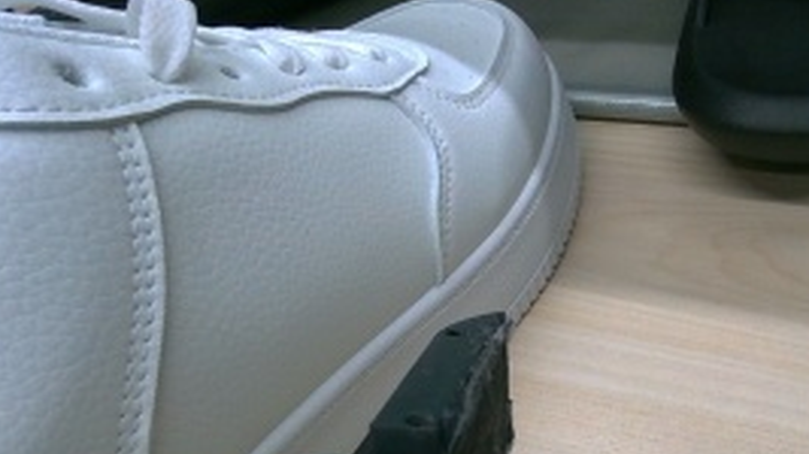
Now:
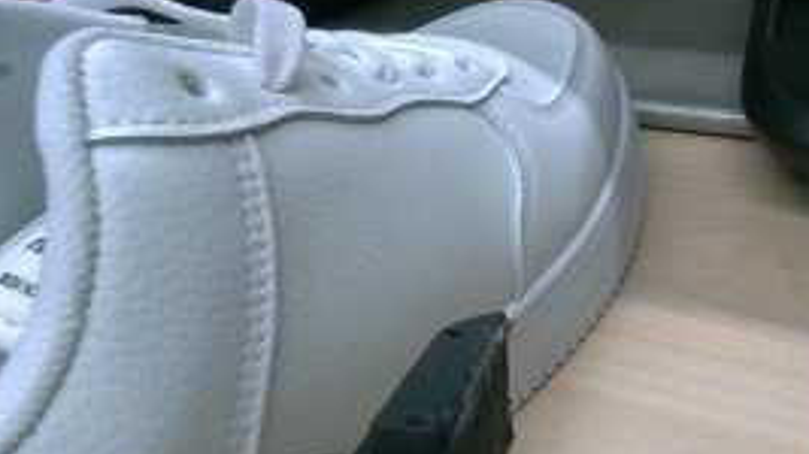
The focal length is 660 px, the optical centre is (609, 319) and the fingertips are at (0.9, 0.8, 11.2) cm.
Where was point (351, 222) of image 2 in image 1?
[249, 208]
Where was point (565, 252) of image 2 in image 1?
[489, 238]
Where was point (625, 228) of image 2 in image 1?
[557, 215]
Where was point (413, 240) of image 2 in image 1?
[319, 226]
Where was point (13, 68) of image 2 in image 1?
out of view
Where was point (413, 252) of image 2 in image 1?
[319, 238]
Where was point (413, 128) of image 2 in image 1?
[319, 118]
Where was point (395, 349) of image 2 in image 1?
[302, 332]
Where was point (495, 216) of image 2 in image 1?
[410, 203]
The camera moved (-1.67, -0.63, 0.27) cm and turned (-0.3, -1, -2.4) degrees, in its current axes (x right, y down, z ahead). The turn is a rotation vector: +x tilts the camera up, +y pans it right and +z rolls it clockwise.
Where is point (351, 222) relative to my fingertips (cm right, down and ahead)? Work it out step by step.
In image 1: (249, 208)
Lens distortion: small
Without the rotation = (249, 208) rotated by (0.3, 1, 2.4) degrees = (268, 191)
Parallax in x = 268 - 351 = -83 px
Pixels from centre = 268 - 609 = -341 px
Depth = (focal length * move right - pixels from centre * move ahead) / parallax = (660 * (-1.67) - (-341) * 0.27) / (-83) = (-1102.2 - (-92.07)) / (-83) = -1010.13 / (-83) = 12.2 cm
Right of the camera = (x - centre x) * depth / focal length = (351 - 609) * 12.2 / 660 = -4.8 cm
Down from the camera = (y - centre y) * depth / focal length = (222 - 319) * 12.2 / 660 = -1.8 cm
Offset = (right, down, depth) - fingertips = (-4.8, -1.8, 12.2) - (0.9, 0.8, 11.2) = (-5.7, -2.6, 1.0) cm
Is that point where the fingertips would close? no
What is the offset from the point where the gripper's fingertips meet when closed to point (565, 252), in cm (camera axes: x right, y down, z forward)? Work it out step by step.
In image 1: (489, 238)
Lens distortion: small
Without the rotation = (489, 238) rotated by (0.3, 1, 2.4) degrees = (504, 230)
Parallax in x = 504 - 565 = -61 px
Pixels from centre = 504 - 609 = -105 px
Depth = (focal length * move right - pixels from centre * move ahead) / parallax = (660 * (-1.67) - (-105) * 0.27) / (-61) = (-1102.2 - (-28.35)) / (-61) = -1073.85 / (-61) = 17.6 cm
Right of the camera = (x - centre x) * depth / focal length = (565 - 609) * 17.6 / 660 = -1.2 cm
Down from the camera = (y - centre y) * depth / focal length = (252 - 319) * 17.6 / 660 = -1.8 cm
Offset = (right, down, depth) - fingertips = (-1.2, -1.8, 17.6) - (0.9, 0.8, 11.2) = (-2.1, -2.6, 6.4) cm
Is that point where the fingertips would close? no
